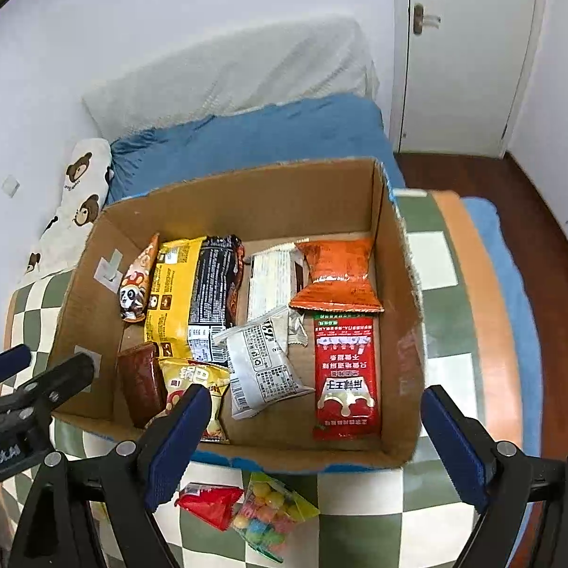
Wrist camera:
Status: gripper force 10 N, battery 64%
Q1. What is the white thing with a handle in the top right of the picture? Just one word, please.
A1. Door

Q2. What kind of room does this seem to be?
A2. It looks like a bedroom, with a bed that fills much of the view.

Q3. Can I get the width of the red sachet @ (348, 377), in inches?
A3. 2.1

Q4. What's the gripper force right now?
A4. The gripper force is 10 N.

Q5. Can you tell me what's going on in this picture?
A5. Dark robot grippers reach in around an open cardboard box of packaged snacks on a checkered bed cover, with two more packets lying in front of the box.

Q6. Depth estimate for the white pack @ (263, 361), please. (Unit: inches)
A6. 9.5

